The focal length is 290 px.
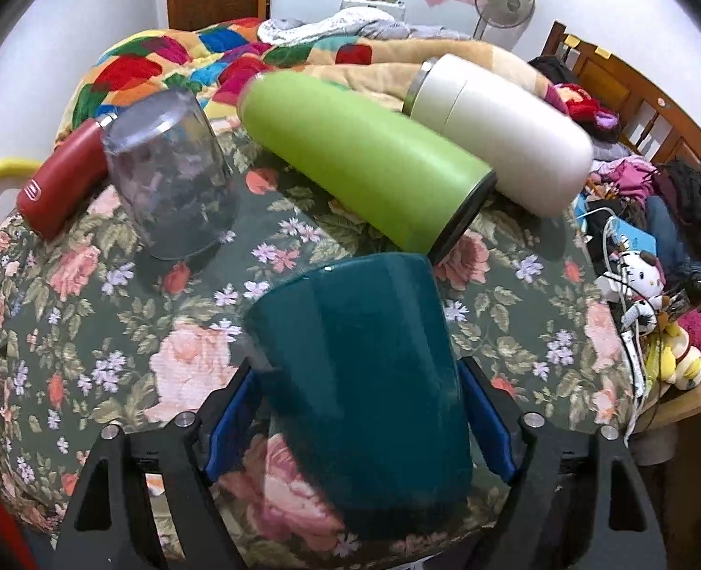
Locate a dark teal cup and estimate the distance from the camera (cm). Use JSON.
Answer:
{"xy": [359, 378], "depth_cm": 7.2}

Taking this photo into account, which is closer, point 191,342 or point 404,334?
point 404,334

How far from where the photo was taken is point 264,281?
152 mm

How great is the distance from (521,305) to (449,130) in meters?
0.126

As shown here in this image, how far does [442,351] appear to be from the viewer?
8.2 cm

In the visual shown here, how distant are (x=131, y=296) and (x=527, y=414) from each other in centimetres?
20.3

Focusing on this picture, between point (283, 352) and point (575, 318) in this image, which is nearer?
point (283, 352)

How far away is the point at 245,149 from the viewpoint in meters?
0.201

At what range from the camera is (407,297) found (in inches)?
3.04

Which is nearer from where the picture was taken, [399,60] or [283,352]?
[283,352]

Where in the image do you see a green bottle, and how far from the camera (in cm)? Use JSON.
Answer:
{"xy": [364, 156], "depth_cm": 13.4}

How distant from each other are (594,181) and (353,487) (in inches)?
42.33

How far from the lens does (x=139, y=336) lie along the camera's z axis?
129 mm

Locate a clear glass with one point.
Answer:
(171,194)

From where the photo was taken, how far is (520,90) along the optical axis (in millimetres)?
146

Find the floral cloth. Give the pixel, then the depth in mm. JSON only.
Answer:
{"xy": [124, 312], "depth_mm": 134}

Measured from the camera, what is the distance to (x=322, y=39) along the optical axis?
522mm

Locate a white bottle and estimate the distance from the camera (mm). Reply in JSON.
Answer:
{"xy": [501, 128], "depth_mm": 150}

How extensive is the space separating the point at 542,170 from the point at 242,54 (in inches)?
27.69

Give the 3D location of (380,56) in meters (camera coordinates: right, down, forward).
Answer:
(0.062, -0.506, 0.493)

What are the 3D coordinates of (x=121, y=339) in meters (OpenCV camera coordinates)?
(-0.133, 0.032, 0.127)

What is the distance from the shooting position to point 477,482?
0.111m

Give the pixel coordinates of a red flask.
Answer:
[63, 189]
